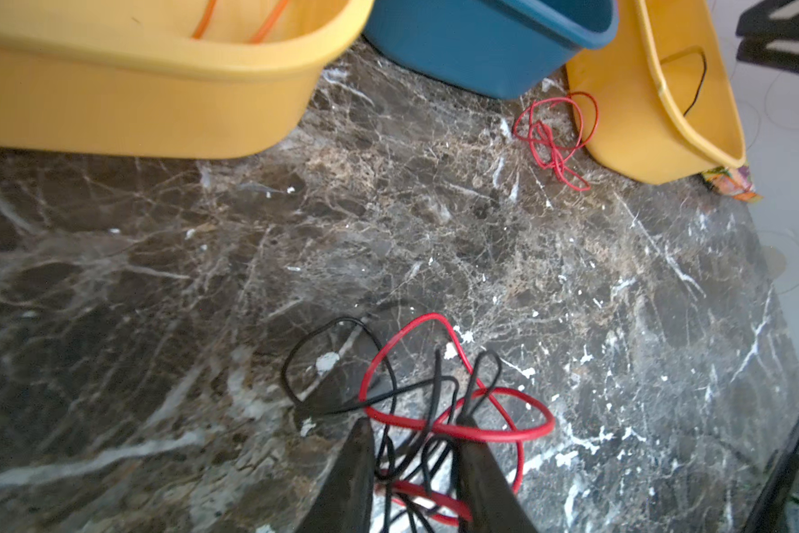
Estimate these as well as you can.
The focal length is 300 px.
### From the wrist cam's point of view, where is the yellow trays at pixel (148,100) relative to the gripper's aim, horizontally and vertically in cm?
left: 6.4 cm / up: 8.8 cm

### After a 4 cm push forward along its pointing axis, is the end effector still shy of the yellow trays at pixel (148,100)?
no

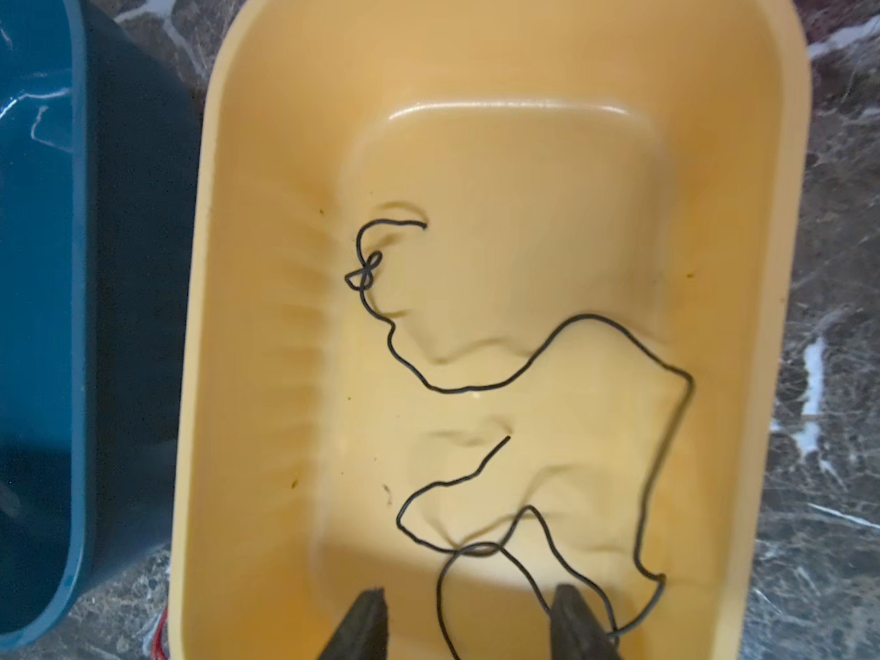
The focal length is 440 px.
### From the wrist cam's point of view, where is the blue tray at pixel (78,316) relative to the gripper's aim, horizontally and vertically in cm?
left: 12.9 cm / up: 3.5 cm

### After a 20 cm push forward along its pointing axis, is the end effector still shy of the blue tray at pixel (78,316)?
no

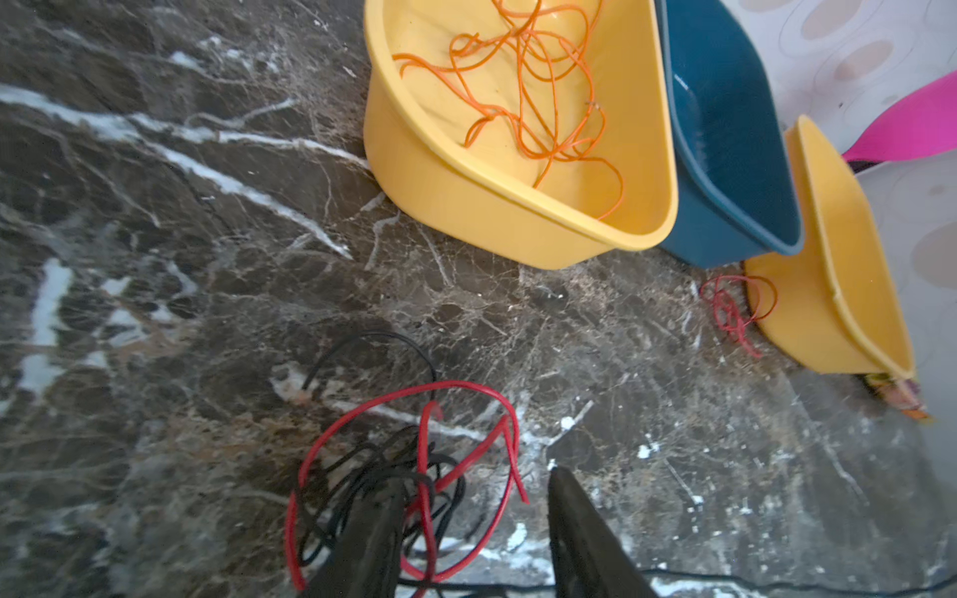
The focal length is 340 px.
### From the wrist cam's point of view, where is the glossy yellow tray at pixel (467,198) relative to the gripper's aim, horizontally and vertically in cm?
left: 0.1 cm / up: 6.1 cm

### After a 11 cm push forward along its pointing axis, is the end effector still shy of the glossy yellow tray at pixel (467,198)?
no

